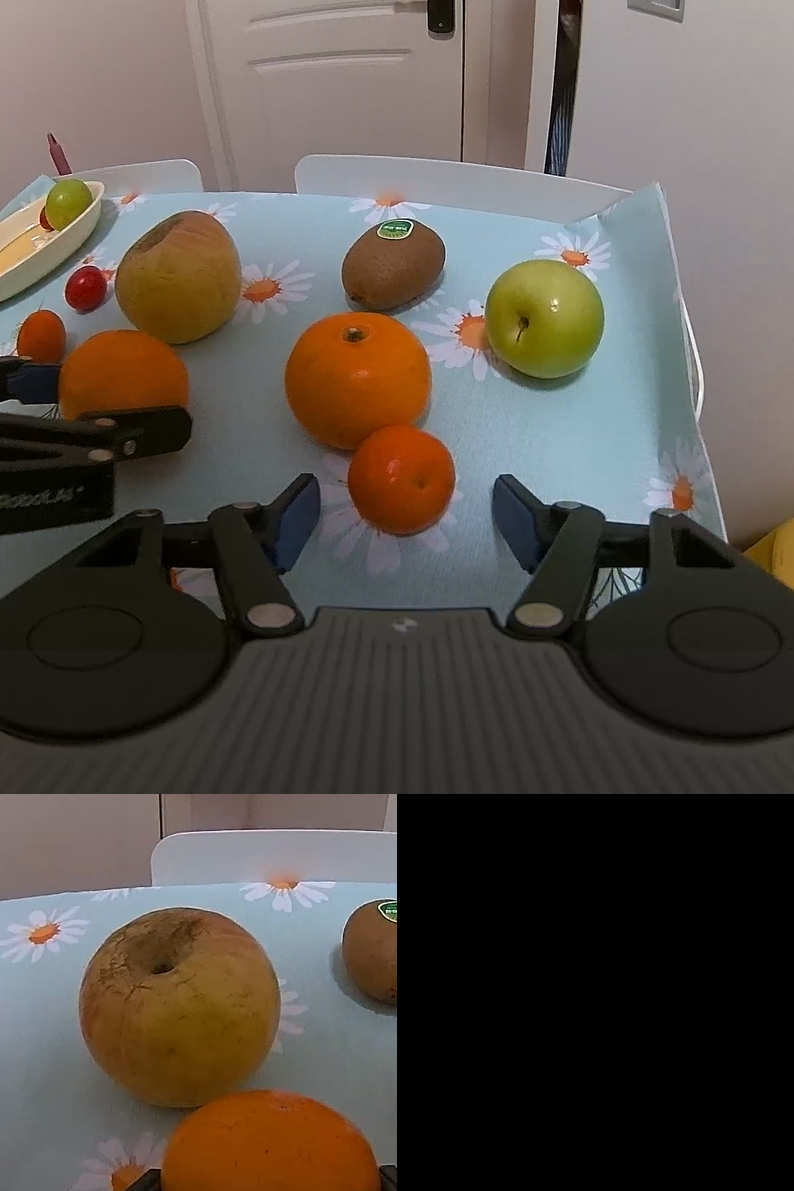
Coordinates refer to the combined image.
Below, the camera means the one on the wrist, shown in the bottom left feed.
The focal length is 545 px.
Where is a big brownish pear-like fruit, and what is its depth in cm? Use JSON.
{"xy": [180, 1008], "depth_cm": 16.2}
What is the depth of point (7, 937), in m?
0.28
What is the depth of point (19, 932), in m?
0.29
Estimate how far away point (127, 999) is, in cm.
16.5
